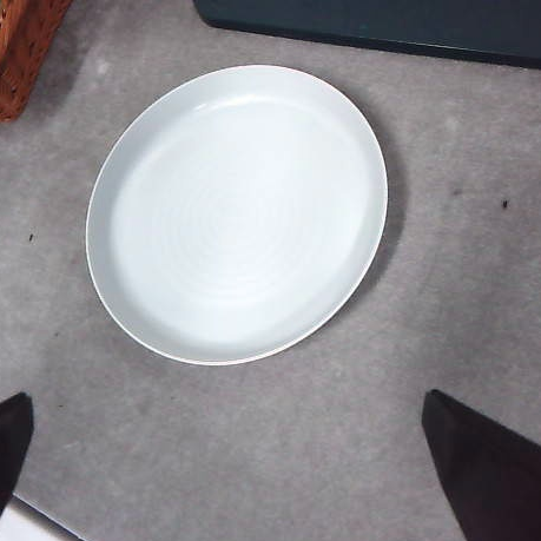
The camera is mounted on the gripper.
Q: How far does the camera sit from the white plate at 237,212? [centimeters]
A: approx. 32.5 cm
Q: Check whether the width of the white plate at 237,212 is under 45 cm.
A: yes
